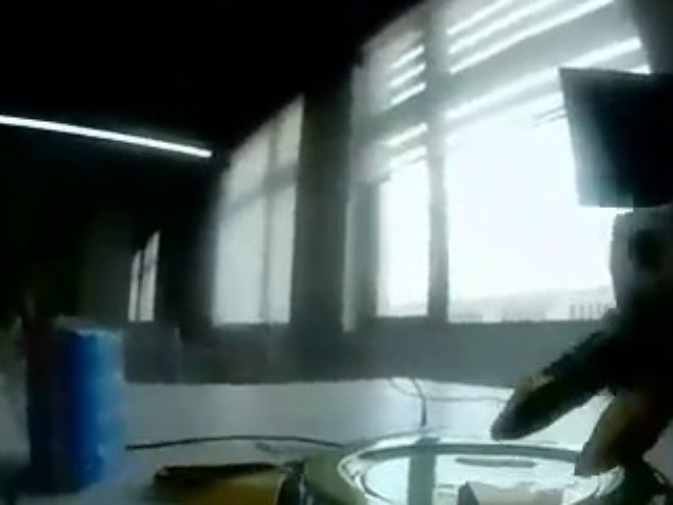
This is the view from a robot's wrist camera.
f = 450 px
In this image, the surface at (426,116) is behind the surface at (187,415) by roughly 1.60 m.
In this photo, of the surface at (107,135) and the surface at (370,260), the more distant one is the surface at (107,135).
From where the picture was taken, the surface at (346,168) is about 2.79 m away.
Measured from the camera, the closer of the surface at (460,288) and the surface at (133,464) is the surface at (133,464).
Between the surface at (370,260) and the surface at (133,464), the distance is 2.15 m.
